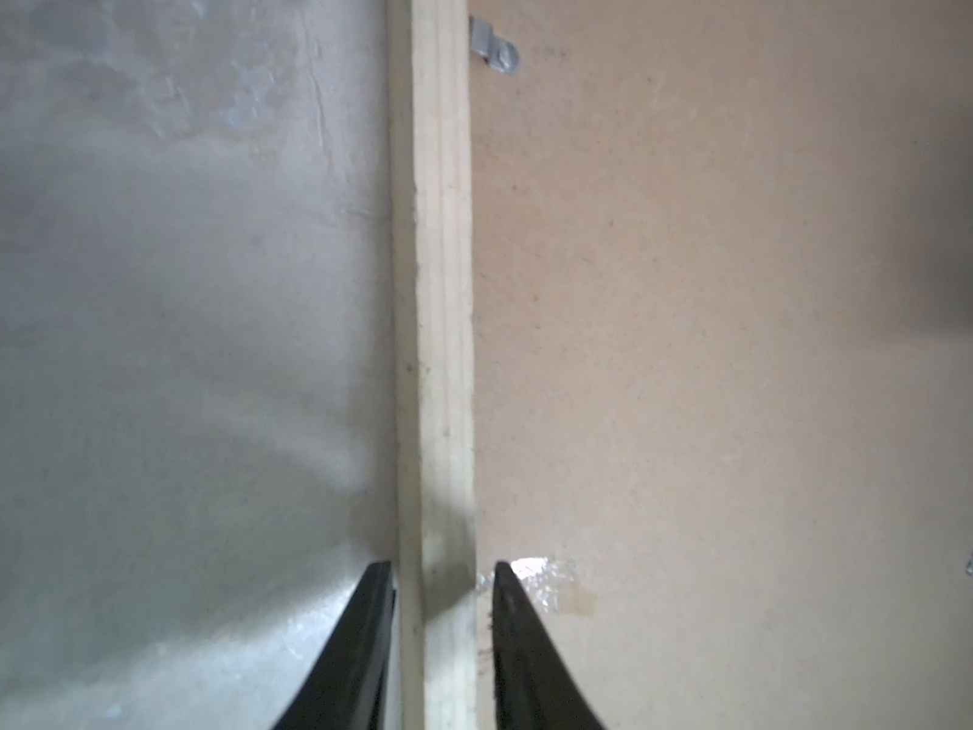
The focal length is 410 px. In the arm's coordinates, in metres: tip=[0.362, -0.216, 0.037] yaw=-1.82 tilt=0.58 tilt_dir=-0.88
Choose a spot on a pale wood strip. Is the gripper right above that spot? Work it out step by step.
Pale wood strip: at (441, 253)
Spot straight below the gripper: (435, 585)
Gap right in the picture ≈ 0.002 m
Gap up in the picture ≈ 0.073 m
Picture right, in the arm's axes = (cos(yaw), sin(yaw)) = (cos(-1.82), sin(-1.82)) = (-0.247, -0.969)
Picture up, in the arm's axes = (-sin(yaw), cos(yaw)) = (0.969, -0.247)
Move = gap right × picture right + gap up × picture up = 0.002 × (-0.247, -0.969) + 0.073 × (0.969, -0.247) = (0.070, -0.020) m
Goal = tip + move = (0.362, -0.216) + (0.070, -0.020) = (0.432, -0.236) m
Distance to move = √(0.070² + (-0.020)²) = 0.073 m
Lined up (within 0.02 m)? 0.073 ≥ 0.02, so no
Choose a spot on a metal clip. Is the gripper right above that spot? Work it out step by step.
Metal clip: at (500, 50)
Spot straight below the gripper: (435, 585)
Gap right in the picture ≈ 0.026 m
Gap up in the picture ≈ 0.130 m
Picture right, in the arm's axes = (cos(yaw), sin(yaw)) = (cos(-1.82), sin(-1.82)) = (-0.247, -0.969)
Picture up, in the arm's axes = (-sin(yaw), cos(yaw)) = (0.969, -0.247)
Move = gap right × picture right + gap up × picture up = 0.026 × (-0.247, -0.969) + 0.130 × (0.969, -0.247) = (0.120, -0.057) m
Goal = tip + move = (0.362, -0.216) + (0.120, -0.057) = (0.482, -0.273) m
Distance to move = √(0.120² + (-0.057)²) = 0.133 m
Lined up (within 0.02 m)? 0.133 ≥ 0.02, so no
